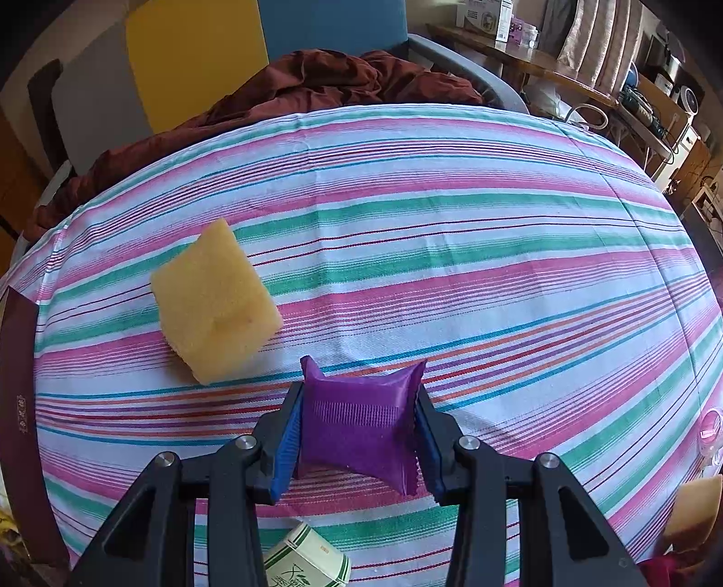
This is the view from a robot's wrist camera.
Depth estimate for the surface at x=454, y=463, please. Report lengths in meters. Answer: 0.067 meters
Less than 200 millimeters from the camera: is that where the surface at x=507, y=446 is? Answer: yes
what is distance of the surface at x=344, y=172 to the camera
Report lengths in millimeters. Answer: 199 millimeters
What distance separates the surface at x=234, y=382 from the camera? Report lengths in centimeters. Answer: 13.0 centimeters
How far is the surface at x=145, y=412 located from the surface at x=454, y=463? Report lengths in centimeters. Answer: 16.4 centimeters
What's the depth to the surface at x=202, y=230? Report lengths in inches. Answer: 7.0 inches
